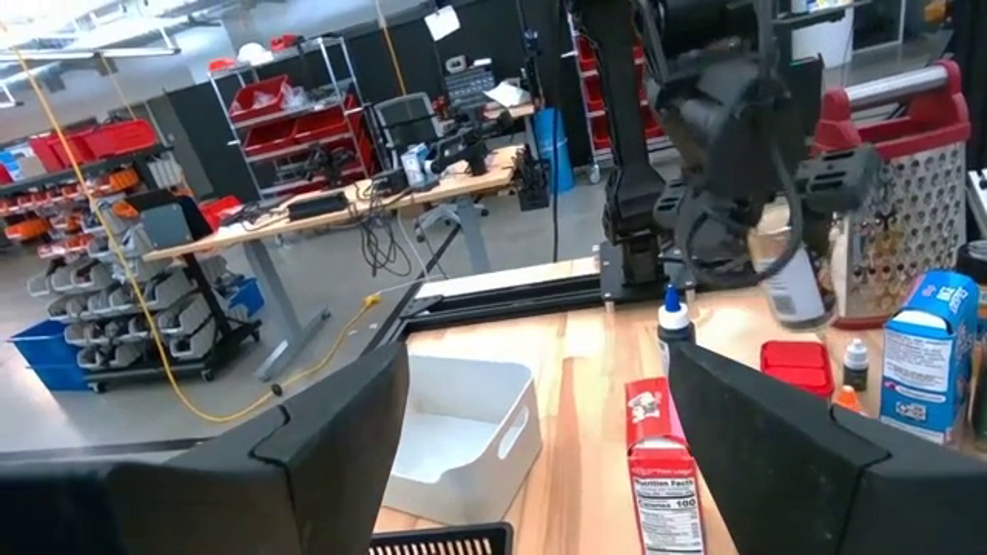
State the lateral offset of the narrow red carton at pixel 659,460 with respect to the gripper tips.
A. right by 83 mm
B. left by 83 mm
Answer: A
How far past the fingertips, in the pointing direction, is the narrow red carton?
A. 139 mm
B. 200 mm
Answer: A
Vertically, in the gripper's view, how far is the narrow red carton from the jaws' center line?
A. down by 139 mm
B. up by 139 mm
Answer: A
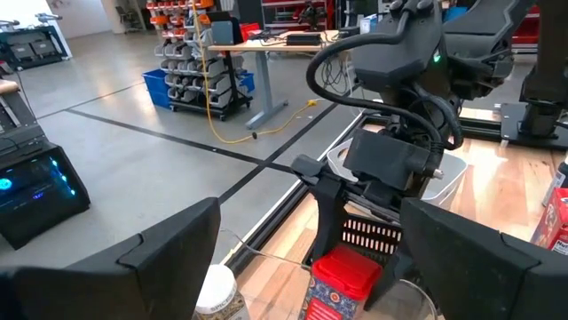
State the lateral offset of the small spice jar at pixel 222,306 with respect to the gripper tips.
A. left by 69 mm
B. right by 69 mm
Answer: A
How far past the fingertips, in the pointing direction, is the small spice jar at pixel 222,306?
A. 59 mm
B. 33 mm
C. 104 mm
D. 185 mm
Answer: C
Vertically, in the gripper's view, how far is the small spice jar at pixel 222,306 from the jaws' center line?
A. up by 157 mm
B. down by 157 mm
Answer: B
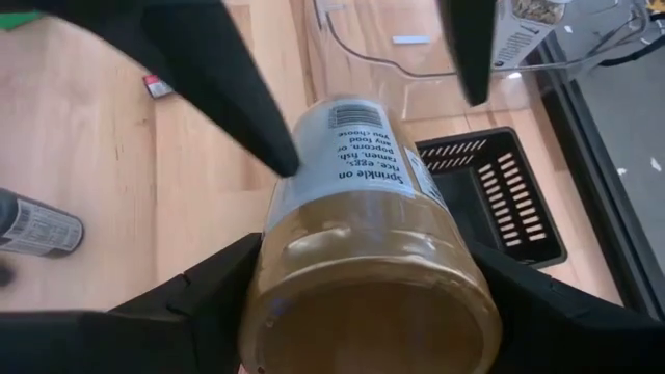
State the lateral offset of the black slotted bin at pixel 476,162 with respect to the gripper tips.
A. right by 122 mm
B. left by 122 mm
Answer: A
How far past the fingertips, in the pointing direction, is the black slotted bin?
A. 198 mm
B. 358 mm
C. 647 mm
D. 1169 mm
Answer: A
